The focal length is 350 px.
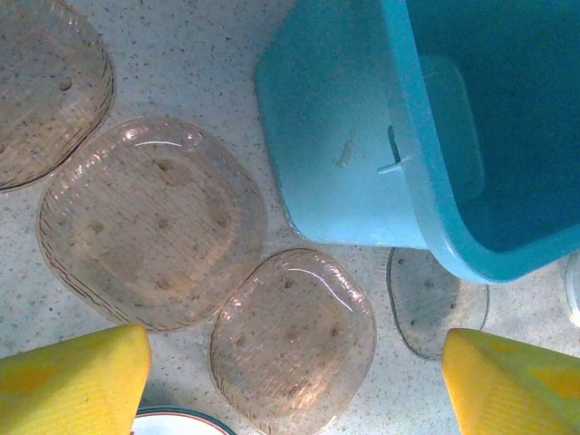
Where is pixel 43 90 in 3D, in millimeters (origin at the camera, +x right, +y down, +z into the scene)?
(-170, -88, 241)

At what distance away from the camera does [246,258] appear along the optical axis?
0.295 metres

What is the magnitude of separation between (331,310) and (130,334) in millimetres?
260

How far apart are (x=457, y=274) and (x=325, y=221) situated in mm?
111

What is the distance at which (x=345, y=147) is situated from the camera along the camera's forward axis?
0.196 meters

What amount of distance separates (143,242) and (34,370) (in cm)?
19.9

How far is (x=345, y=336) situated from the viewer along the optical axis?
331 mm

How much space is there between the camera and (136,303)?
254mm

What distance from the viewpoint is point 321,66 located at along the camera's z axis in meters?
0.205

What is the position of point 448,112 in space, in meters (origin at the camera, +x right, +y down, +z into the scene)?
(0.193, -0.127, 0.427)

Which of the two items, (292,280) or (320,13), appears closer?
(320,13)

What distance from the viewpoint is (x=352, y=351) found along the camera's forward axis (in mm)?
332

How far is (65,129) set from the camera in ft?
0.802

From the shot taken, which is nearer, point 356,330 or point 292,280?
point 292,280

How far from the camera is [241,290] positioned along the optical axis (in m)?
0.290

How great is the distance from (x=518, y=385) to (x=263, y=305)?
0.248 m

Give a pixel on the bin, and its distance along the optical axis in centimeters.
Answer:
[335,154], 20.8 centimeters

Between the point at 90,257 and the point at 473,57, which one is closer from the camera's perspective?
the point at 90,257
